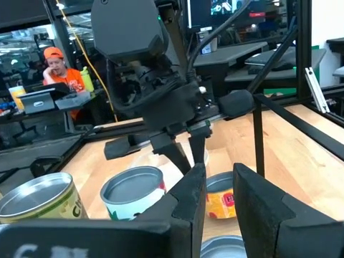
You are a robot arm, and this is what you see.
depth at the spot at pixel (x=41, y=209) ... 22 cm
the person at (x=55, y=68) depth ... 271 cm
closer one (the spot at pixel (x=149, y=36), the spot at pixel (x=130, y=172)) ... the spot at pixel (x=149, y=36)
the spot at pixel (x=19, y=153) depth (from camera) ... 362 cm
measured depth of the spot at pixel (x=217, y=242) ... 25 cm
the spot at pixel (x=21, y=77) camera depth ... 352 cm
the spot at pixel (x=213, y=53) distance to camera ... 128 cm
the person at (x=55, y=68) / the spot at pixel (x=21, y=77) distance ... 118 cm
